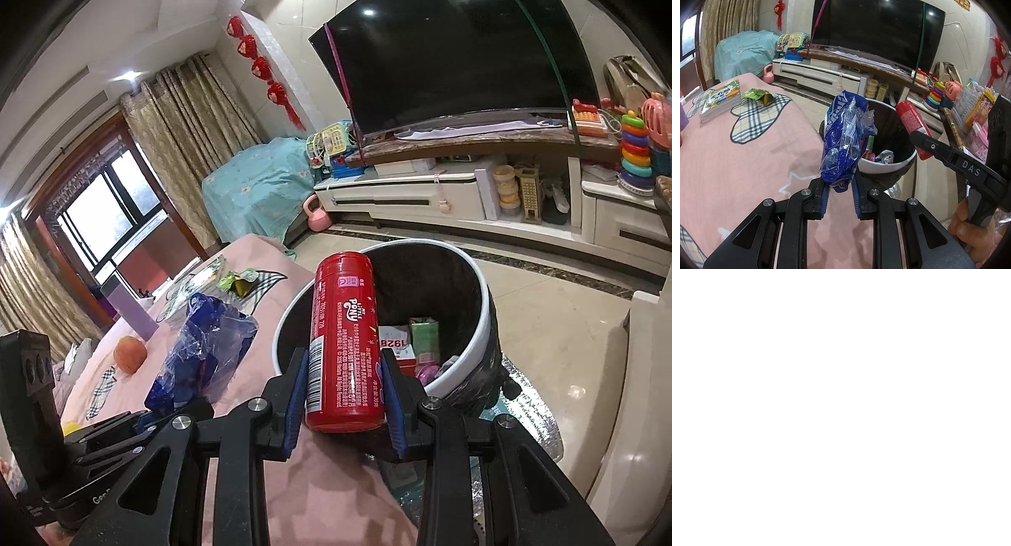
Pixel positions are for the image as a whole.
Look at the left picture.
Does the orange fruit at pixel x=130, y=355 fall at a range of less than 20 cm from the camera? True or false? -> False
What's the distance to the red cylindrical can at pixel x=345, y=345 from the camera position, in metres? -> Depth: 0.104 m.
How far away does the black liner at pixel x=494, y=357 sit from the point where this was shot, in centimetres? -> Maybe 15.8 cm.
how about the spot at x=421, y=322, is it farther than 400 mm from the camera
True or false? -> False
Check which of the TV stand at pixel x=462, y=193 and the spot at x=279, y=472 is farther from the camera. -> The TV stand at pixel x=462, y=193 is more distant.
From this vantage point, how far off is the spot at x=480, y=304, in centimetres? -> That's 19.3 cm.
